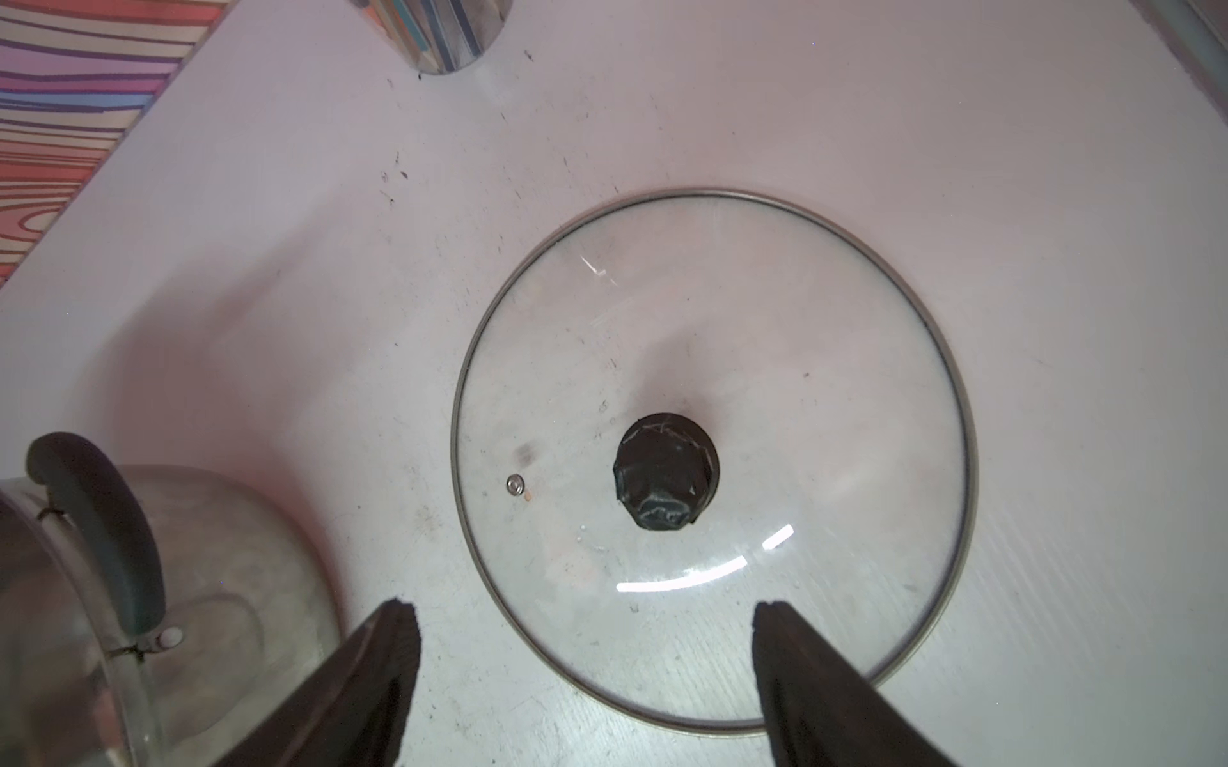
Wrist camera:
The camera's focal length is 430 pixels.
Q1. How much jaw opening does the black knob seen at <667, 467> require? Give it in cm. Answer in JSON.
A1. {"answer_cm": 4.1}

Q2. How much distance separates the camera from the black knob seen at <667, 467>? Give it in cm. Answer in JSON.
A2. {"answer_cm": 16.4}

